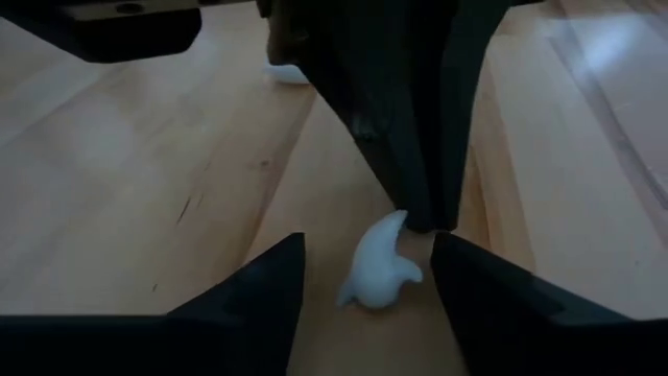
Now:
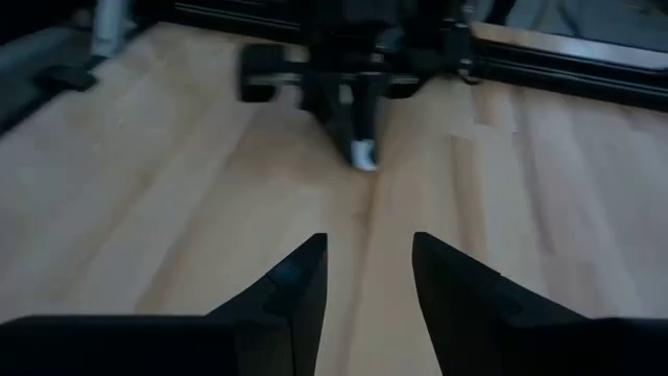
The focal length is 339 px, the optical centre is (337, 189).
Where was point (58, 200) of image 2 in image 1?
out of view
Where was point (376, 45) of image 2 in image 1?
out of view
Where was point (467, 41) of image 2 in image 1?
out of view
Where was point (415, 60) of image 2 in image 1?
out of view
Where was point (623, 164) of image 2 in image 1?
out of view
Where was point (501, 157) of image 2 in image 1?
[527, 39]
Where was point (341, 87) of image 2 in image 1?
out of view
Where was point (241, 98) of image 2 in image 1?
out of view
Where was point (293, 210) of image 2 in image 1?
[119, 140]
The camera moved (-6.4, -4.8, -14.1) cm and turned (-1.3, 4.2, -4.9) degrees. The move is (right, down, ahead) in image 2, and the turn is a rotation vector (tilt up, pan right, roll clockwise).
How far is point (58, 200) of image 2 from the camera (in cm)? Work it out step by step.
Match in image 1: out of view, so can't triangulate
Depth ≈ 25.9 cm
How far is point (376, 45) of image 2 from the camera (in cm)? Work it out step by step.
Match in image 1: out of view, so can't triangulate
Depth ≈ 29.8 cm
